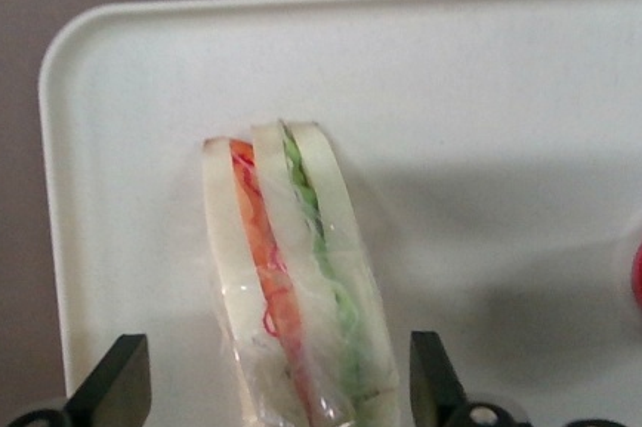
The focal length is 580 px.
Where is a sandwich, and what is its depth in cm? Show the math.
Location: (301, 296)
Edges: (222, 320), (379, 298)
Size in pixels = √((379 - 222)² + (320 - 298)²) = 159 px
Physical size ≈ 4.9 cm
Distance = focal length · physical size / size in pixels = 580 · 4.9 / 159 = 17.9 cm
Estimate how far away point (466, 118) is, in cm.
22.9
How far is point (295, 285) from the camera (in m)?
0.178
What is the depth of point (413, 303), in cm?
23.5
